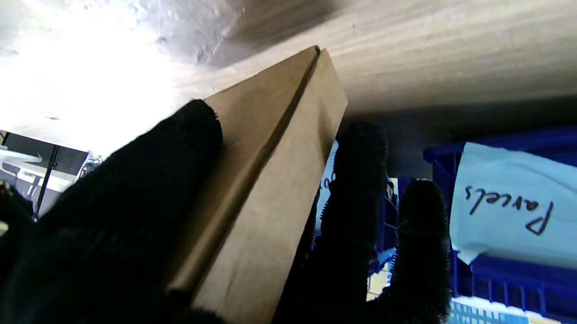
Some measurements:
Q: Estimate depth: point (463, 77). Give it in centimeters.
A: Approximately 15.5cm.
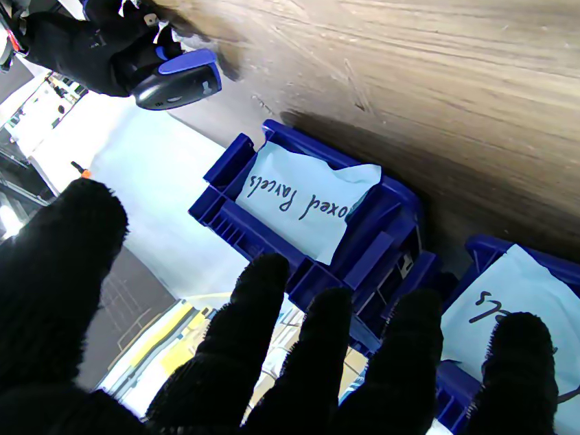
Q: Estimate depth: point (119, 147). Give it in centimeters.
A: Approximately 108.3cm.
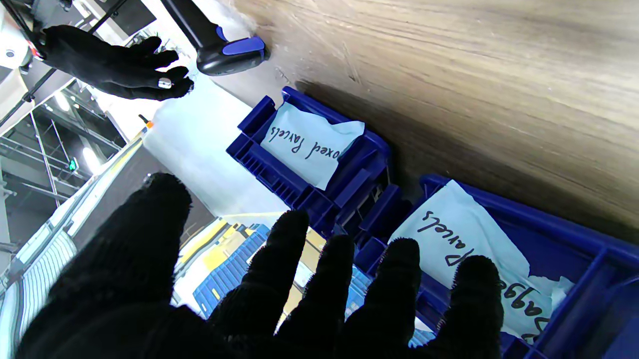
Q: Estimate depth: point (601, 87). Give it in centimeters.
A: Approximately 13.2cm.
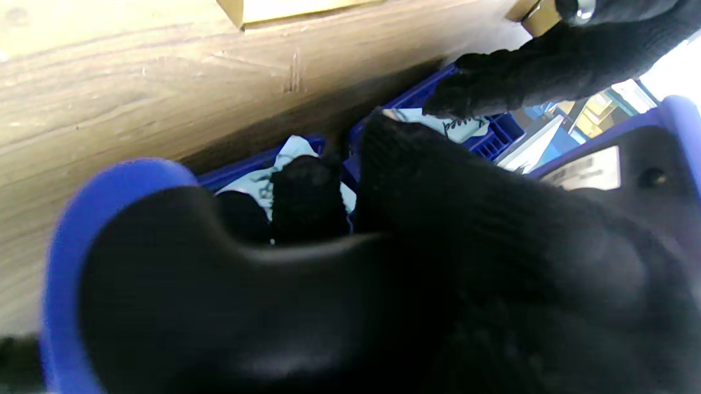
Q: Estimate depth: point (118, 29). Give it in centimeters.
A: Approximately 17.2cm.
